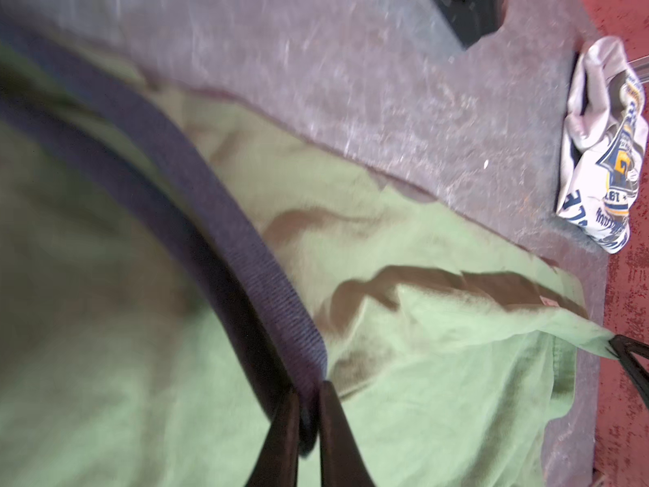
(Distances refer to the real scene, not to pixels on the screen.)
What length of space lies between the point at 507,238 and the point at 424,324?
0.182m

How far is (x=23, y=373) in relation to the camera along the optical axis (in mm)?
95

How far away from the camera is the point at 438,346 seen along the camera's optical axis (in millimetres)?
212

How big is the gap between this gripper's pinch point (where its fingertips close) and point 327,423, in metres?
0.022

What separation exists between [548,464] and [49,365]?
568 millimetres

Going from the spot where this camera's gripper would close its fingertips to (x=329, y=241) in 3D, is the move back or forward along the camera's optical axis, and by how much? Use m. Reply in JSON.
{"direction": "forward", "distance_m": 0.072}

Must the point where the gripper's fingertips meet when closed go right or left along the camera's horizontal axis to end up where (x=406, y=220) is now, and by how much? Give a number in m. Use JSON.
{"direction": "right", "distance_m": 0.067}

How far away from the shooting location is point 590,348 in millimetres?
347

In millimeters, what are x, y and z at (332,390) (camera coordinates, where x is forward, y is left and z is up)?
(87, -2, -44)

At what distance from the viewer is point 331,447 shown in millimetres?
66

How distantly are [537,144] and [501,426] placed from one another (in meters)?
0.306

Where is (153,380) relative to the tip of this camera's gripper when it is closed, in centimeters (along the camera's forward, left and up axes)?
(2.4, 7.1, -0.7)

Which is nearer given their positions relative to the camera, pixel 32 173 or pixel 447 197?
pixel 32 173

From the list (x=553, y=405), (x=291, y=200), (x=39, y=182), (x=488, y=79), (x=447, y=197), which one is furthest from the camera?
(x=553, y=405)

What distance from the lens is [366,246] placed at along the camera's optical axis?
0.184 meters

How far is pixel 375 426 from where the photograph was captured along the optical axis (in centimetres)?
19.0

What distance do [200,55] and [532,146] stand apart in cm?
38.2

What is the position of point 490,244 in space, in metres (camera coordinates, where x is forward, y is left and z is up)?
(0.281, -0.164, -0.001)

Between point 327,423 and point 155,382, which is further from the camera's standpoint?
point 155,382

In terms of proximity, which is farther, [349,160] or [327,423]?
[349,160]

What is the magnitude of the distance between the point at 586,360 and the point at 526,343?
0.291 meters

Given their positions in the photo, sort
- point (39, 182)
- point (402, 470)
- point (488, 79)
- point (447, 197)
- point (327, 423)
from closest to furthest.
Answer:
1. point (327, 423)
2. point (39, 182)
3. point (402, 470)
4. point (447, 197)
5. point (488, 79)

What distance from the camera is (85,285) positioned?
0.344ft

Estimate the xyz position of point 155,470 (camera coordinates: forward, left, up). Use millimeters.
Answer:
(118, 76, -95)

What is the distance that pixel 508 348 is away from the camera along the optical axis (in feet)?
0.951

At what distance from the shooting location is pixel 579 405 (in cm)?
46.9

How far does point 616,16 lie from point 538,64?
0.291 m
